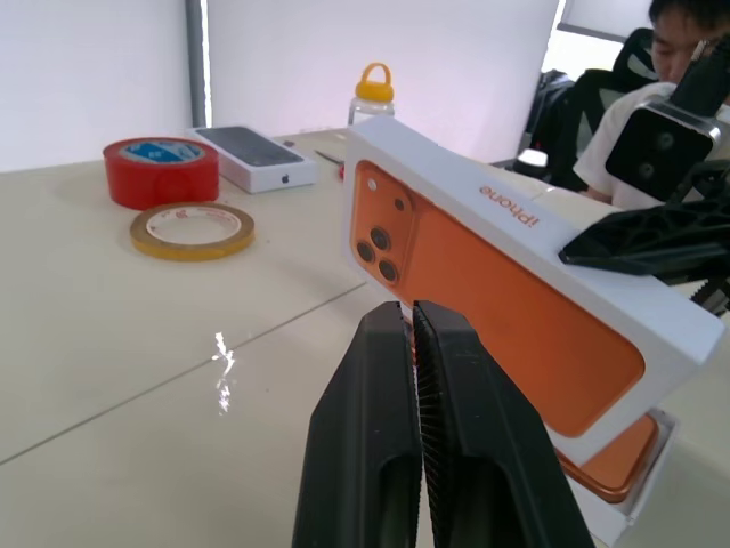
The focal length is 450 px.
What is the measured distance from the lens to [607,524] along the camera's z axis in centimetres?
19.7

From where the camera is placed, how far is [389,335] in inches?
3.03

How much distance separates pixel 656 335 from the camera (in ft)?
0.481

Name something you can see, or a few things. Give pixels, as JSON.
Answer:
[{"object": "boxed phone", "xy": [615, 461]}]

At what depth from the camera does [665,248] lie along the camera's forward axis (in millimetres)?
161

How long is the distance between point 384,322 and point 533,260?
4.29 inches

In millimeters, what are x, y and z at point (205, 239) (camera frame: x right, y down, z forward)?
(-146, -34, 411)

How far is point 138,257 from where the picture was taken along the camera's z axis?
0.372 meters

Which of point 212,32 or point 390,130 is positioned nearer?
point 390,130

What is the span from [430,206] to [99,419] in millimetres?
200

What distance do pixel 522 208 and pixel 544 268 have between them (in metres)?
0.034

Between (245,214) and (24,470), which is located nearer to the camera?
(24,470)

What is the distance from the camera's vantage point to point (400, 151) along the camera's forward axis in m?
0.215

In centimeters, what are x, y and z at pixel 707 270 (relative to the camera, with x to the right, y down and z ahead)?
(12.9, -0.3, 16.6)

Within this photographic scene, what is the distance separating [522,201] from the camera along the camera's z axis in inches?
7.66

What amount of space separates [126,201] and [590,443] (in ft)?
1.496

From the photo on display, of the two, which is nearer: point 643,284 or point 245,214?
point 643,284

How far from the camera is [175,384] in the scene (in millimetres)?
256
